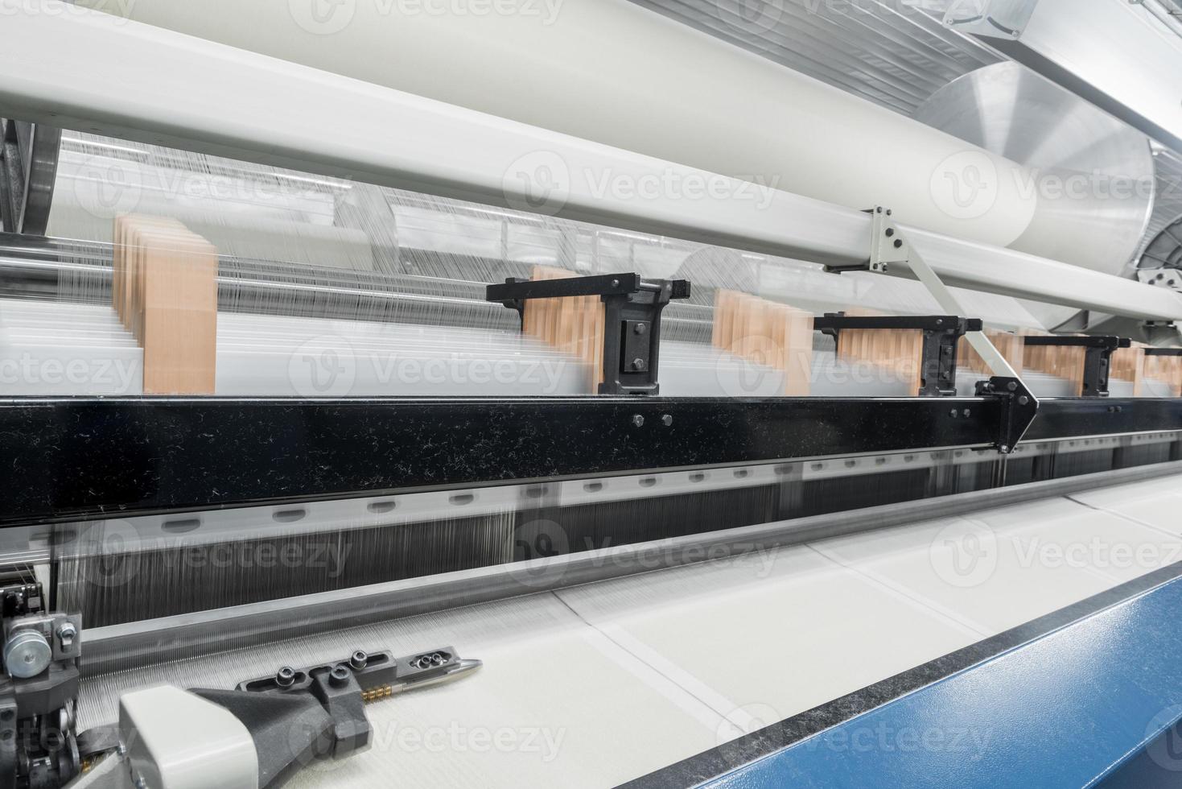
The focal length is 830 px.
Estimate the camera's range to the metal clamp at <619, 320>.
1096 millimetres
